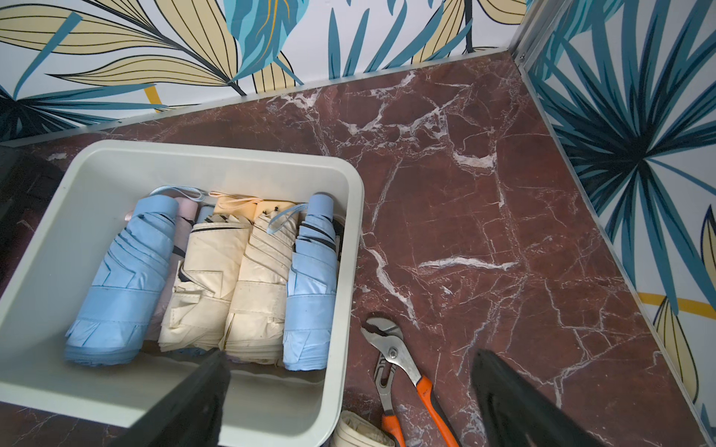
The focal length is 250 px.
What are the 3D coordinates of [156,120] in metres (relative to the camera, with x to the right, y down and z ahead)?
(-0.351, -0.168, 0.452)

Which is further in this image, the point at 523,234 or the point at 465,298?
the point at 523,234

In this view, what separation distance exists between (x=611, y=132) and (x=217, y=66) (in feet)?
2.03

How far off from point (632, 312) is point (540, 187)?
17.9 centimetres

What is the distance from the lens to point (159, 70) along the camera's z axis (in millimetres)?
413

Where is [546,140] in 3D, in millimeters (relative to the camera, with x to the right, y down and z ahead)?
(307, -117, 395)

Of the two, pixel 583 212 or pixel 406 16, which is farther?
pixel 406 16

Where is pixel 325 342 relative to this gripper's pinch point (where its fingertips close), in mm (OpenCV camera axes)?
(-23, 48, 122)

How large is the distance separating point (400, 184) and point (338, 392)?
27.8 centimetres

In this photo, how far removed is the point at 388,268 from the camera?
1.137ft

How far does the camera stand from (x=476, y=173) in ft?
1.26

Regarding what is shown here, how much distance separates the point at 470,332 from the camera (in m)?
0.32

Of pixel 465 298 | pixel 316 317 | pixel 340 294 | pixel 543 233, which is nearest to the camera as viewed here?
pixel 340 294

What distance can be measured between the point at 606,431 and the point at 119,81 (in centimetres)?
81.1

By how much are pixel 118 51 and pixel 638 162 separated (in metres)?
0.76

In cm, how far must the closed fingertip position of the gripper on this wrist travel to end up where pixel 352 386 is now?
25.0

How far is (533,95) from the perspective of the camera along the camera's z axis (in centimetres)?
42.3

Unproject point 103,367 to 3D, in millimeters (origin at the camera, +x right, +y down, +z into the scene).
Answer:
(-237, 132, 240)

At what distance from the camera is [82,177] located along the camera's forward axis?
0.25 meters

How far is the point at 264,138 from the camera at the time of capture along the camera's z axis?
426 mm

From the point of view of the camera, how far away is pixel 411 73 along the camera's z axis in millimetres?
452

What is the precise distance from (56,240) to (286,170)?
8.81 inches

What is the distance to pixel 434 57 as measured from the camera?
18.83 inches

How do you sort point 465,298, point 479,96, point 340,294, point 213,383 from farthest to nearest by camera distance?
point 479,96 → point 465,298 → point 340,294 → point 213,383

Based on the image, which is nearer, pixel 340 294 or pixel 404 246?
pixel 340 294

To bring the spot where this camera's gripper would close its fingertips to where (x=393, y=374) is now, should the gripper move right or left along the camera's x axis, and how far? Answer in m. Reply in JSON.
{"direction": "right", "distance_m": 0.049}

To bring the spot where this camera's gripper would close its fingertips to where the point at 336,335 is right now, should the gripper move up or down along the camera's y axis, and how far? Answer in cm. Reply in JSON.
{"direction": "down", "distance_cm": 3.0}
